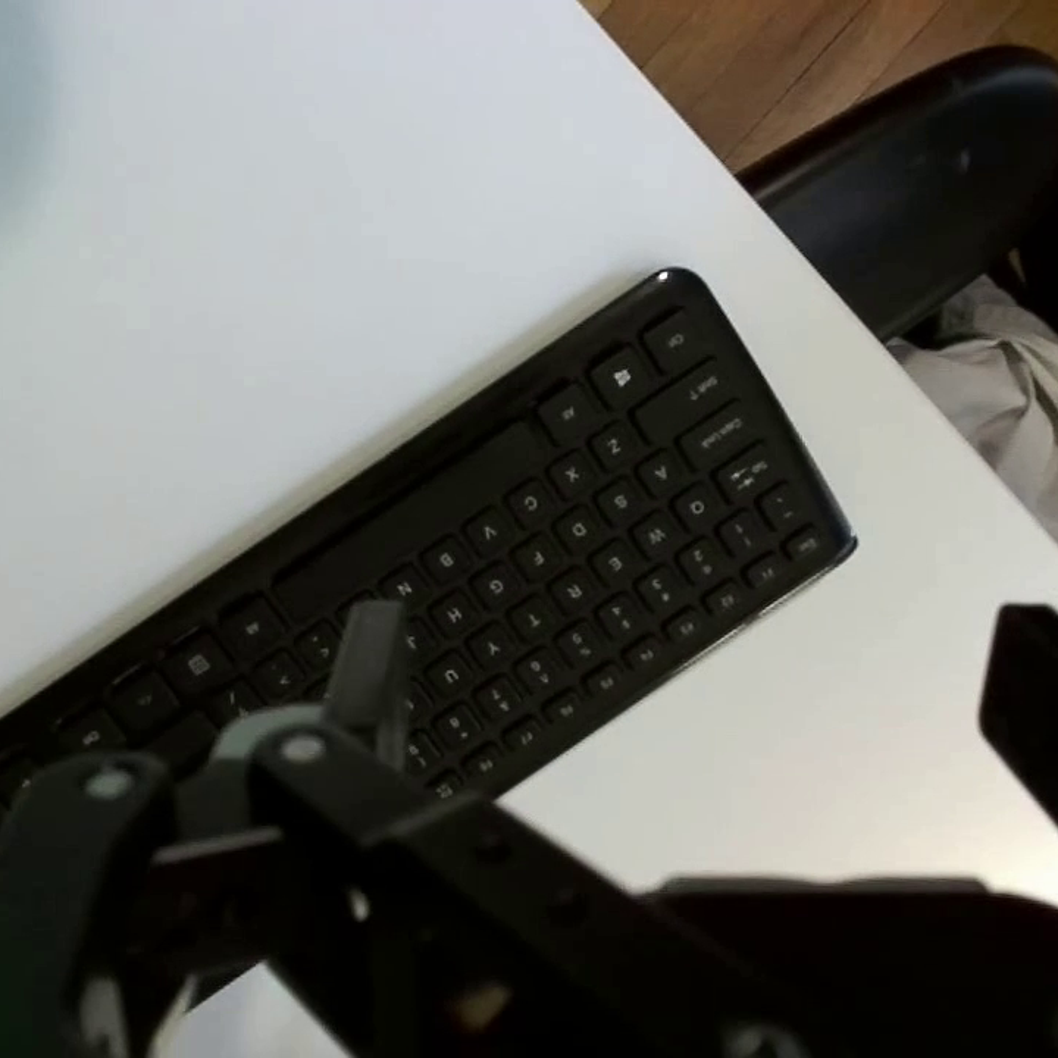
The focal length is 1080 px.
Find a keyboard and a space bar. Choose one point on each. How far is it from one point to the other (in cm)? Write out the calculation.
Keyboard: at (600, 516), depth ≈ 40.7 cm
Space bar: at (357, 560), depth ≈ 39.4 cm
Difference across the image ≈ 9.1 cm
Depth difference = 40.7 - 39.4 = 1.3 cm
Total distance = √(difference across the image² + depth difference²) = √(9.1² + 1.3²) = 9.2 cm
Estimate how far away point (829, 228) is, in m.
0.47
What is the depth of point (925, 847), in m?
0.49
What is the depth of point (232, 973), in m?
0.42
